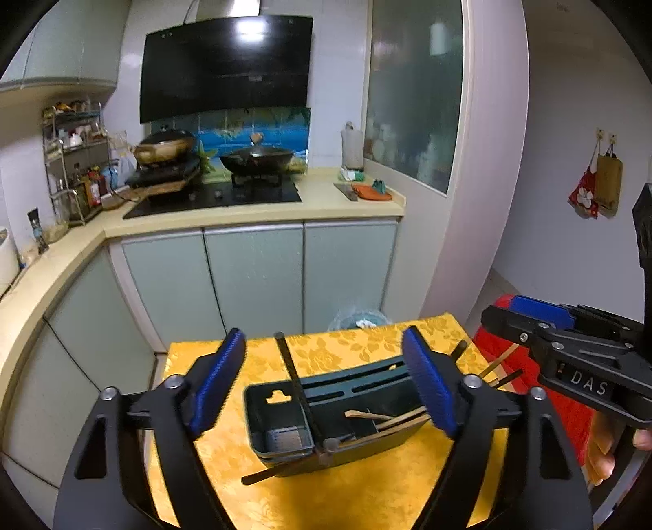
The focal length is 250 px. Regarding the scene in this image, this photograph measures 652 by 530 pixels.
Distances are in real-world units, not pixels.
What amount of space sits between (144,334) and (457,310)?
145.1 centimetres

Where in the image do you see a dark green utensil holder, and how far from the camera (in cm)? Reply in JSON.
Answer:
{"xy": [351, 387], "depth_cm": 23.3}

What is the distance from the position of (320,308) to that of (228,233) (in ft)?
1.71

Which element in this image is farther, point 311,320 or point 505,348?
point 311,320

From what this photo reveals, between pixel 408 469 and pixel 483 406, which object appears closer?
pixel 483 406

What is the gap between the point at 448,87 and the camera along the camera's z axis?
1.800 ft

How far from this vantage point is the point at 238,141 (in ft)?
3.70

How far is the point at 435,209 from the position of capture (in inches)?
29.03

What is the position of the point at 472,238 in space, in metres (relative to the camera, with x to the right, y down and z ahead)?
(0.506, -0.098, 0.741)

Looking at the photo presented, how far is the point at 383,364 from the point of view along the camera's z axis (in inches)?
10.19

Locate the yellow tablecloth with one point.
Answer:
(367, 489)

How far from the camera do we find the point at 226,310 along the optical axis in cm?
99.6

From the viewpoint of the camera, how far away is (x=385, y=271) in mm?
1084

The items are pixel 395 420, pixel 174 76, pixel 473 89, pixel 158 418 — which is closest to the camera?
pixel 158 418

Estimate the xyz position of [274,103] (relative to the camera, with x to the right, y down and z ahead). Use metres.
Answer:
(-0.231, -0.758, 0.968)

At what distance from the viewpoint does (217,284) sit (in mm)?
921

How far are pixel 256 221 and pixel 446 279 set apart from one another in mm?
693

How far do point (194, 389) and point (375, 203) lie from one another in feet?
3.12

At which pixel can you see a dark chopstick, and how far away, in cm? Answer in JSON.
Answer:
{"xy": [291, 367], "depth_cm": 18.4}

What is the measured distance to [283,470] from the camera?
0.469 feet
